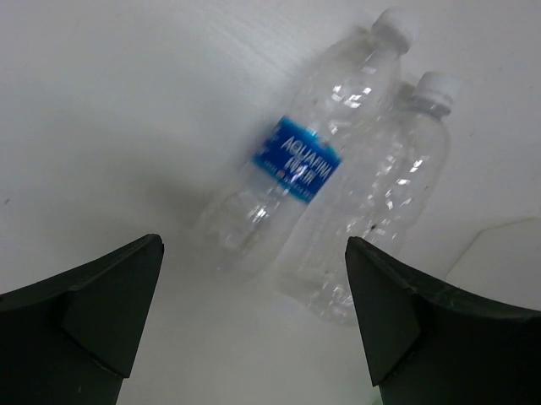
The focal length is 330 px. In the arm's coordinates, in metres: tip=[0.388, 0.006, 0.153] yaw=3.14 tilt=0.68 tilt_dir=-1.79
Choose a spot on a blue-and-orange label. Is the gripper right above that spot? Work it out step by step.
Blue-and-orange label: pixel (292, 155)
Going straight down, the gripper lands at: (231, 189)
Offset right in the image ~ 0.038 m
Offset up in the image ~ 0.033 m
Image right, in the arm's axes = (cos(yaw), sin(yaw)) = (cos(3.14), sin(3.14)) = (-1.000, 0.002)
Image up, in the arm's axes = (-sin(yaw), cos(yaw)) = (-0.002, -1.000)
Move = offset right * image right + offset up * image up = 0.038 * (-1.000, 0.002) + 0.033 * (-0.002, -1.000) = (-0.038, -0.033) m
New position = tip + move = (0.388, 0.006) + (-0.038, -0.033) = (0.350, -0.027) m
Distance to move = sqrt((-0.038)**2 + (-0.033)**2) = 0.050 m
Lined up (within 0.02 m)? 0.050 >= 0.02, so no
